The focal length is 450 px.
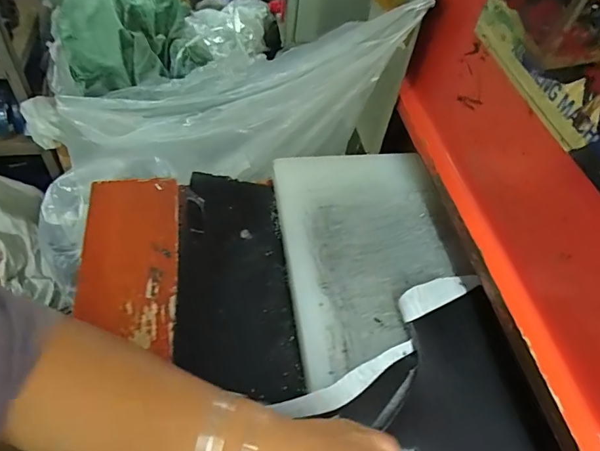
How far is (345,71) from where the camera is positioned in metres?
0.578

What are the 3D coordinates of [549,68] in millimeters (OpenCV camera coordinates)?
(221, -139, 393)

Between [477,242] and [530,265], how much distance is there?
0.219ft

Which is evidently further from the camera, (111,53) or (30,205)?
(30,205)

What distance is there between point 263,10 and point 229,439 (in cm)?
129.3

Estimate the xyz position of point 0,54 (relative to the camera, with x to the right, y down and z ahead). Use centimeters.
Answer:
(-76.4, -43.8, 112.9)

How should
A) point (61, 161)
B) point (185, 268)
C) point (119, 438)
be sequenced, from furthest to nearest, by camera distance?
point (61, 161)
point (185, 268)
point (119, 438)

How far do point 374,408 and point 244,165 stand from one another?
370mm

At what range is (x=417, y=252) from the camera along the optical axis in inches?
22.00

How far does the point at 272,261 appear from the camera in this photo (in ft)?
1.864

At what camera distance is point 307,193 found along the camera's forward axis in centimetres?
59.2

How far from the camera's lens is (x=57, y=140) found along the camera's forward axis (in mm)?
1099

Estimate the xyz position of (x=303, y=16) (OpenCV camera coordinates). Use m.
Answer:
(0.010, -0.513, 1.083)

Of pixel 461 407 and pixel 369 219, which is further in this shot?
pixel 369 219

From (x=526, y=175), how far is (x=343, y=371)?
270 millimetres

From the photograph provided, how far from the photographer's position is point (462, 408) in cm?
45.4

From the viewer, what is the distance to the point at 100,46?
1042 mm

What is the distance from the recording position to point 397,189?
0.616 meters

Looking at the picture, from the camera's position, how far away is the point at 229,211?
23.07 inches

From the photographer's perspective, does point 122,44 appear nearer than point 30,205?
Yes

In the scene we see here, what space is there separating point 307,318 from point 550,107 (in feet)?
1.033

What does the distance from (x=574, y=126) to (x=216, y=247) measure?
1.304ft

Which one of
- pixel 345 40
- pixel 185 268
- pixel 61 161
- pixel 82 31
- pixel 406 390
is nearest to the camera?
pixel 406 390
